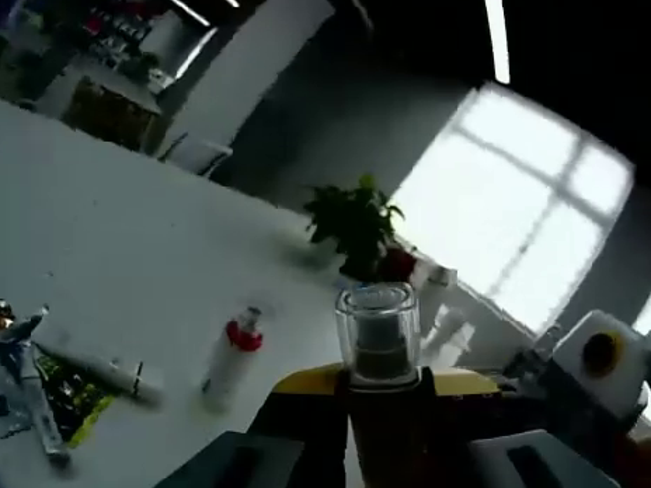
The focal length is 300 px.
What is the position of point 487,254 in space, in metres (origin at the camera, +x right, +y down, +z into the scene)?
(1.249, 0.086, 2.062)

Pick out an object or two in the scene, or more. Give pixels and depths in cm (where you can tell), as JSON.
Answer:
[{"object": "potted plant", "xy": [354, 219], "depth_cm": 104.7}, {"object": "clear cap", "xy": [378, 323]}]

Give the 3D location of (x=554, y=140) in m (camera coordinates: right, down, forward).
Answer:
(1.864, -0.873, 1.812)

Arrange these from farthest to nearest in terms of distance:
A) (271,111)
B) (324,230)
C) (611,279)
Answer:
(271,111) → (611,279) → (324,230)

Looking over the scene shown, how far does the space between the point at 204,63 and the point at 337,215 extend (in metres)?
2.22

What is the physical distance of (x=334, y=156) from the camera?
284.1cm

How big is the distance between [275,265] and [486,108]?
7.812 feet

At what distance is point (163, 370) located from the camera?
0.33 meters

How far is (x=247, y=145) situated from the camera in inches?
135.99

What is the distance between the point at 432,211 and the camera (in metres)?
2.33

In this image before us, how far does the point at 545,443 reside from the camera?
0.137 feet

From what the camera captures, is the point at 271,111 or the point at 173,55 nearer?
the point at 271,111

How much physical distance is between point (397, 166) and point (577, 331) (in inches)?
100.54

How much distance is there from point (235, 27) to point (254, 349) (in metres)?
2.81

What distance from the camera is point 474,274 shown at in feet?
6.89

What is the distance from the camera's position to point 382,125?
264.2 cm

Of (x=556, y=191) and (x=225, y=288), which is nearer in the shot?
(x=225, y=288)

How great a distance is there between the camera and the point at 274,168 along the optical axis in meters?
3.19
